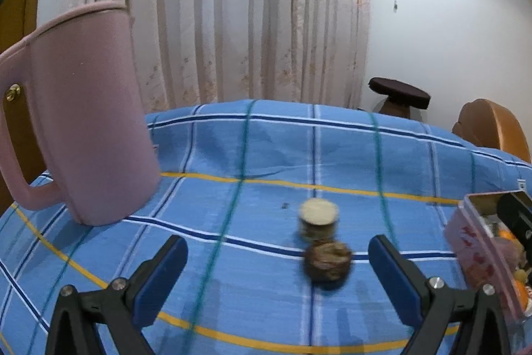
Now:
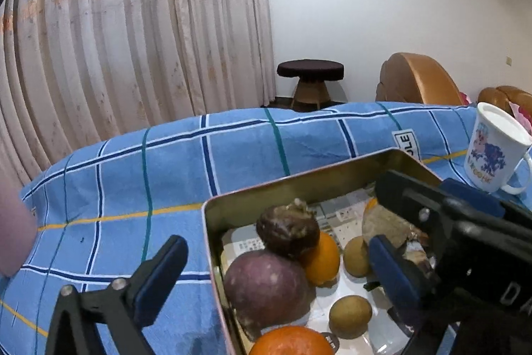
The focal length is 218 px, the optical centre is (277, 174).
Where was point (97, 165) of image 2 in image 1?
[312, 126]
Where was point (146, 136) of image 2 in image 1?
[375, 120]
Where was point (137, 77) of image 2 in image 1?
[248, 50]
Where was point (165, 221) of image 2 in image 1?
[398, 205]
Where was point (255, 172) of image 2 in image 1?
[458, 183]
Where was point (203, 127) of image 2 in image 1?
[427, 134]
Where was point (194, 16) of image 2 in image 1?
[308, 9]
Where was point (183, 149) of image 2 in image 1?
[414, 146]
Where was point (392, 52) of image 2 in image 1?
[477, 97]
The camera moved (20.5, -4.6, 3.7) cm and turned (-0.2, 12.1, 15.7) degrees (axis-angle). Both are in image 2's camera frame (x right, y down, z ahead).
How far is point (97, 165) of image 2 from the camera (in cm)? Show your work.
Match in image 1: (312, 126)
Lens distortion: too large to triangulate
Depth by eye ≈ 21.0 cm
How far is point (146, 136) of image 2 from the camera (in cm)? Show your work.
Match in image 1: (375, 120)
Lens distortion: too large to triangulate
Depth by eye ≈ 22.8 cm
